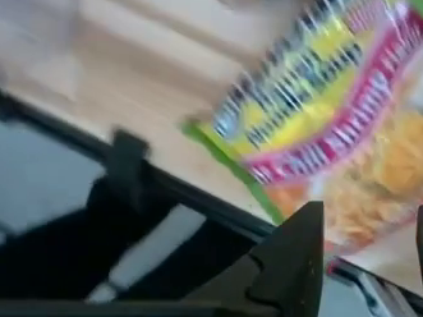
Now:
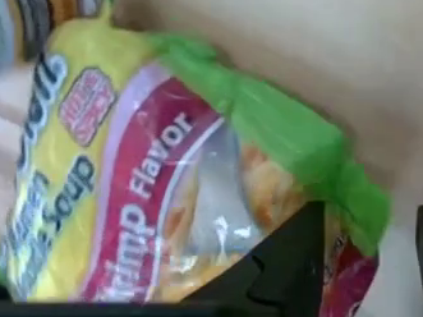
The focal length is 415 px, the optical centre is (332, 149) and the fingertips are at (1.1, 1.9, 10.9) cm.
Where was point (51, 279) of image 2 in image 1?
[302, 121]
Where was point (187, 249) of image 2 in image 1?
[405, 106]
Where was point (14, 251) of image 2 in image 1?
[262, 107]
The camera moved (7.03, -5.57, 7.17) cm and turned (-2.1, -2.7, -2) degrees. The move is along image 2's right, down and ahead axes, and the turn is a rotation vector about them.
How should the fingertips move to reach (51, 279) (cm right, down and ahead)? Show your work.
Match in image 1: (302, 121)
Lens distortion: small
Without the rotation = (302, 121) rotated by (2.1, 2.7, 2) degrees = (323, 105)
Disparity in x = 323 - 51 = 272 px
Pixels from centre = 323 - 332 = -9 px
Depth = (focal length * move right - pixels from centre * move ahead) / disparity = (415 * 7.03 - (-9) * 7.17) / 272 = (2917.45 - (-64.53)) / 272 = 2981.98 / 272 = 11.0 cm
Right of the camera = (x - centre x) * depth / focal length = (51 - 332) * 11.0 / 415 = -7.4 cm
Down from the camera = (y - centre y) * depth / focal length = (279 - 149) * 11.0 / 415 = 3.4 cm
From the fingertips = (right, down, depth) - fingertips = (-7.4, 3.4, 11.0) - (1.1, 1.9, 10.9) = (-8.5, 1.5, 0.1) cm
Is that point where the fingertips would close? no
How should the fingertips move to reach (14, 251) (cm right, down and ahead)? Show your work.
Match in image 1: (262, 107)
Lens distortion: small
Without the rotation = (262, 107) rotated by (2.1, 2.7, 2) degrees = (283, 90)
Disparity in x = 283 - 14 = 269 px
Pixels from centre = 283 - 332 = -49 px
Depth = (focal length * move right - pixels from centre * move ahead) / disparity = (415 * 7.03 - (-49) * 7.17) / 269 = (2917.45 - (-351.33)) / 269 = 3268.78 / 269 = 12.2 cm
Right of the camera: about -9.5 cm
Down from the camera: about 3.0 cm
From the fingertips = (right, down, depth) - fingertips = (-9.5, 3.0, 12.2) - (1.1, 1.9, 10.9) = (-10.6, 1.1, 1.3) cm
Is that point where the fingertips would close? no
